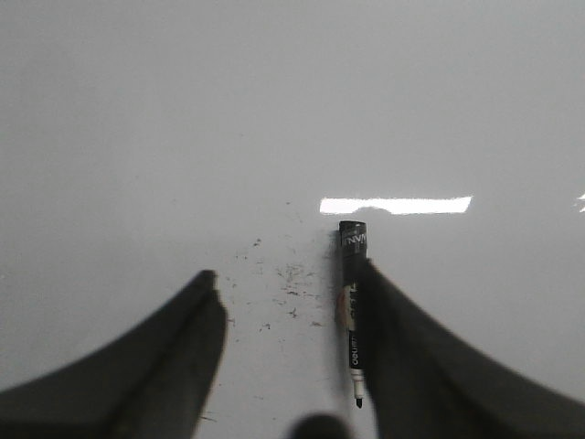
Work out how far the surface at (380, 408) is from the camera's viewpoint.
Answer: 10.3 cm
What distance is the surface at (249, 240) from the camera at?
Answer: 37.4 cm
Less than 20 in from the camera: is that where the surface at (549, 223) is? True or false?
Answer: True
